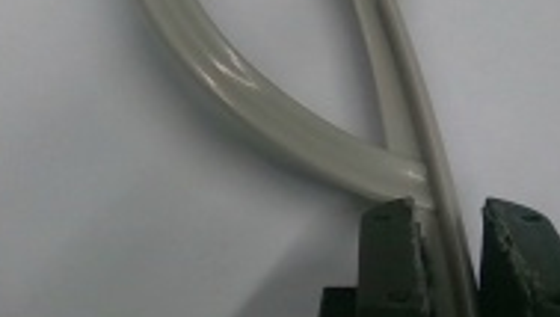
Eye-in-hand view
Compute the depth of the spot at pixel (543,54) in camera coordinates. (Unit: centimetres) 14 cm
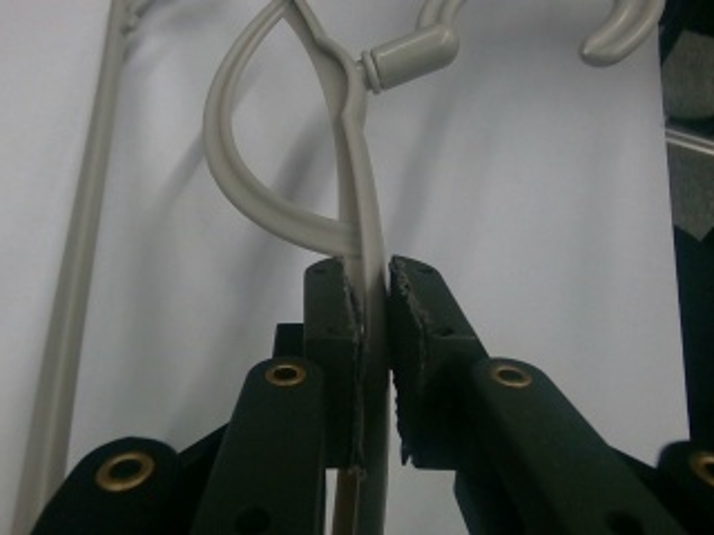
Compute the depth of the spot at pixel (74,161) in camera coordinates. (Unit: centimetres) 21 cm
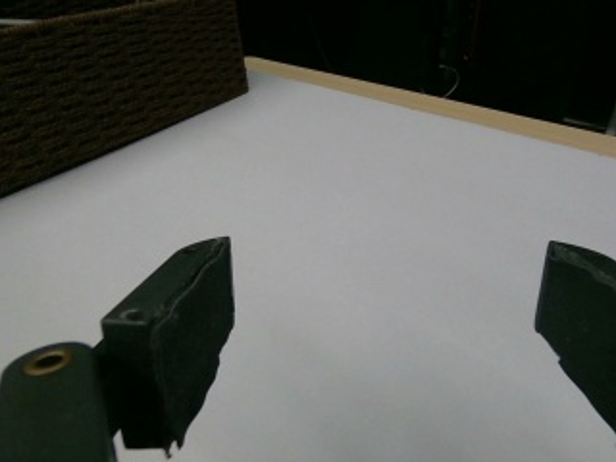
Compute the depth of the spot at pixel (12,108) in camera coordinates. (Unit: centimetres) 37 cm
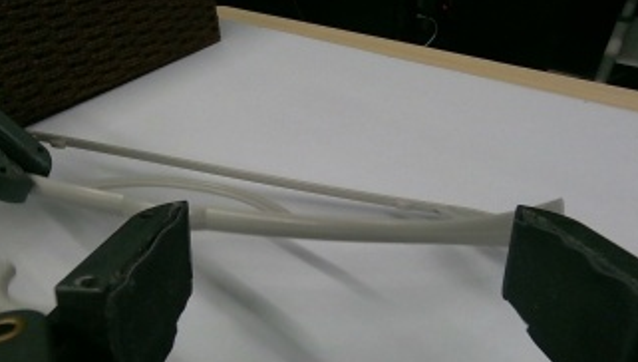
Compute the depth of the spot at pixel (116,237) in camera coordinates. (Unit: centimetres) 8 cm
